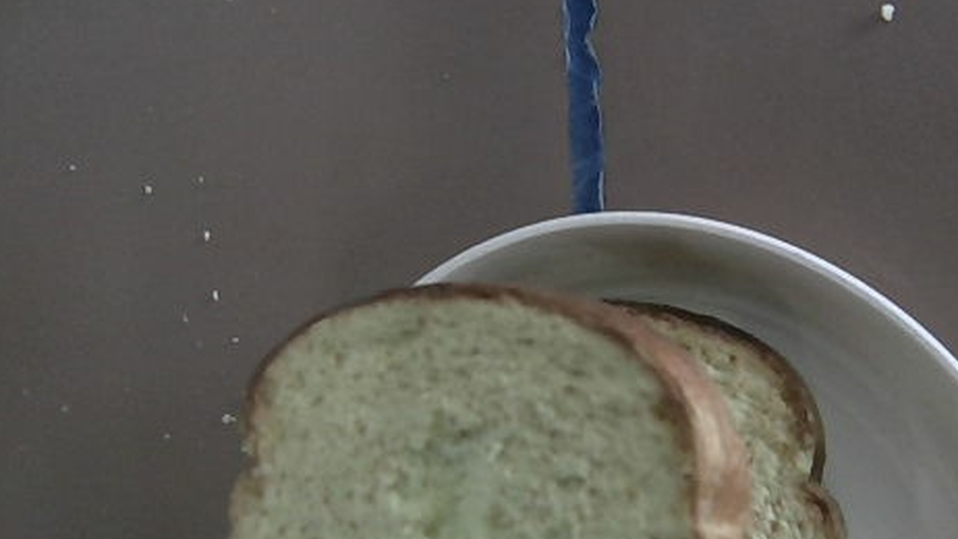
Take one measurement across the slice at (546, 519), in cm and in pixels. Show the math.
Physical size ≈ 9.5 cm
Edge pixels: (233, 519), (747, 519)
Apparent size = 747 − 233 = 514 px
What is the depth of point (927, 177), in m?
0.232
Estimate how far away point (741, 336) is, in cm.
22.6
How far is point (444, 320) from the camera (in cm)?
16.5
